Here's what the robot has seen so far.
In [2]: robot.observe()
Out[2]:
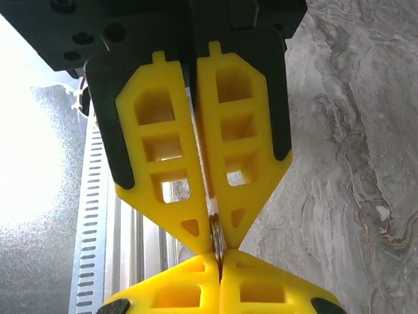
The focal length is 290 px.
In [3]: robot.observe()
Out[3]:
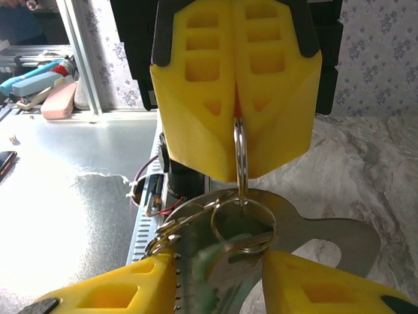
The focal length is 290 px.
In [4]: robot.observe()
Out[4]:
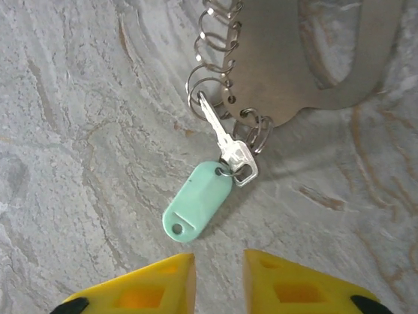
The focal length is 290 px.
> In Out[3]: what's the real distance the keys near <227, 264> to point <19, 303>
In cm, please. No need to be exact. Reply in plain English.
I'd say 45 cm.
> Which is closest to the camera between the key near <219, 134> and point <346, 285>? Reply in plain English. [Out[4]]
Point <346, 285>, I think.
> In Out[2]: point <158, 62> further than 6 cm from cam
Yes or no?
Yes
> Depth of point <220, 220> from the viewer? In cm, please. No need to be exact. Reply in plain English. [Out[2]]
Somewhere near 9 cm.
